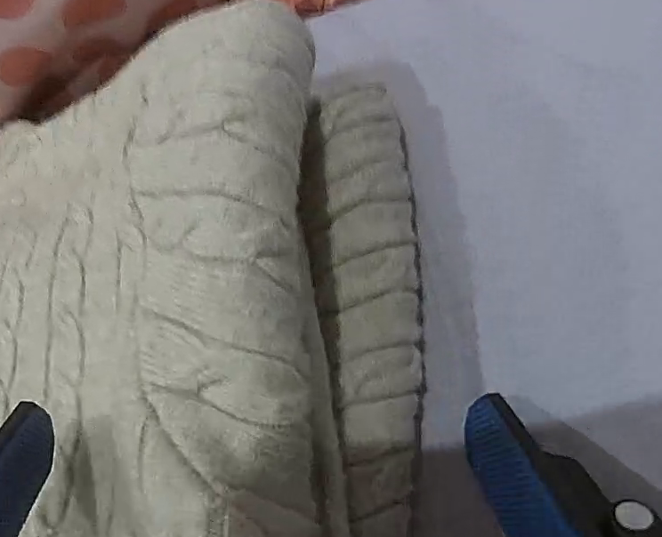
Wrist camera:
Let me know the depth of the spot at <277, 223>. 10.7 cm.
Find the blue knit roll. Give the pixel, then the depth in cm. Blue knit roll not found.
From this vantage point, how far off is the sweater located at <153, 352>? 10.5 cm.
